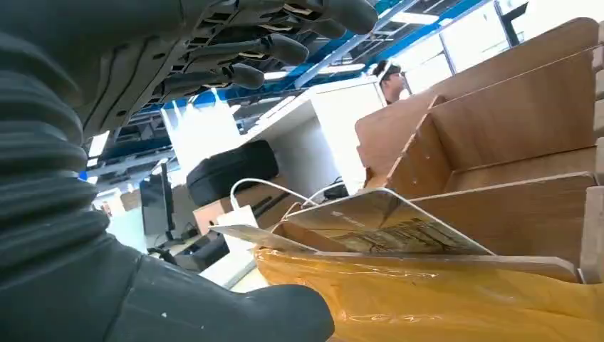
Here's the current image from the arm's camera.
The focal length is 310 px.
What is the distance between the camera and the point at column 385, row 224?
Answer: Approximately 102mm.
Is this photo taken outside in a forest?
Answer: No, it's indoors.
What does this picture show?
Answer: A dark robotic hand is next to a yellow plastic-wrapped package and a wooden organizer in a bright indoor workspace, with a person's head visible in the background.
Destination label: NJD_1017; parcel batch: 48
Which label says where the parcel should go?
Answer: The parcel should go to NJD_1017.
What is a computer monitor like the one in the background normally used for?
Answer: It is used to display text, images and video from a computer.
